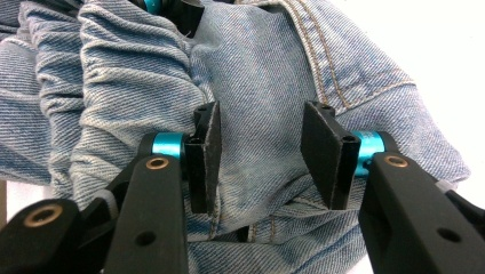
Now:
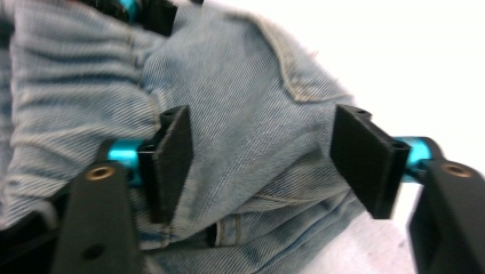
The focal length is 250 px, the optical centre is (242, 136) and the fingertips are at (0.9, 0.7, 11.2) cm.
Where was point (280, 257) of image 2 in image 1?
[318, 259]
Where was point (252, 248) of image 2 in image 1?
[287, 247]
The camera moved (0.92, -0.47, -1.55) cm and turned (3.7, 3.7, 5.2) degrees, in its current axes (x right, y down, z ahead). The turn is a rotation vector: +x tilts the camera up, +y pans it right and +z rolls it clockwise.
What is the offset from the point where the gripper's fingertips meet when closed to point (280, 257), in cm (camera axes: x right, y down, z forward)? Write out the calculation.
Match in image 1: (318, 259)
Lens distortion: small
Corrected for the turn = (318, 259) rotated by (-3.7, -3.7, -5.2) degrees = (315, 270)
Parallax in x = 315 − 280 = 35 px
Pixels from centre = 315 − 242 = 73 px
Depth = (focal length × move right − pixels from centre × move ahead) / parallax = (250 × 0.92 − 73 × (-1.55)) / 35 = (230 − (-113.15)) / 35 = 343.15 / 35 = 9.8 cm
Right of the camera = (x − centre x) × depth / focal length = (280 − 242) × 9.8 / 250 = 1.5 cm
Down from the camera = (y − centre y) × depth / focal length = (257 − 136) × 9.8 / 250 = 4.7 cm
Offset = (right, down, depth) − fingertips = (1.5, 4.7, 9.8) − (0.9, 0.7, 11.2) = (0.6, 4.0, -1.4) cm
Between the fingers? no
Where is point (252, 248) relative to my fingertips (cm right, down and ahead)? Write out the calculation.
Match in image 1: (287, 247)
Lens distortion: small
Corrected for the turn = (287, 247) rotated by (-3.7, -3.7, -5.2) degrees = (282, 262)
Parallax in x = 282 − 252 = 30 px
Pixels from centre = 282 − 242 = 40 px
Depth = (focal length × move right − pixels from centre × move ahead) / parallax = (250 × 0.92 − 40 × (-1.55)) / 30 = (230 − (-62)) / 30 = 292 / 30 = 9.7 cm
Right of the camera = (x − centre x) × depth / focal length = (252 − 242) × 9.7 / 250 = 0.4 cm
Down from the camera = (y − centre y) × depth / focal length = (248 − 136) × 9.7 / 250 = 4.3 cm
Offset = (right, down, depth) − fingertips = (0.4, 4.3, 9.7) − (0.9, 0.7, 11.2) = (-0.5, 3.6, -1.5) cm
Between the fingers? no
